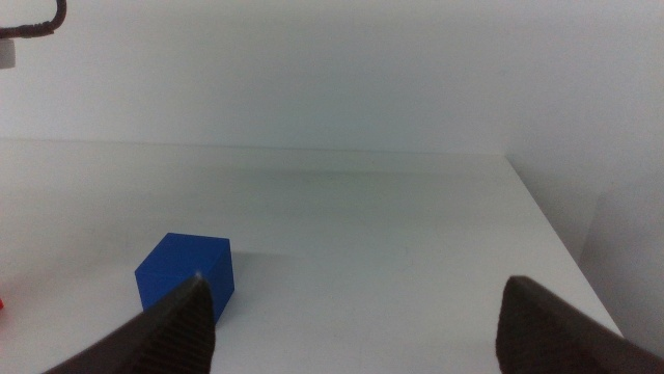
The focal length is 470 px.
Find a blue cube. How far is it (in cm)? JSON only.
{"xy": [185, 256], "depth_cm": 34.6}
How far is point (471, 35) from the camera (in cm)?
57.6
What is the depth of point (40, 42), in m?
0.60
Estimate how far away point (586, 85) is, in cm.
59.6
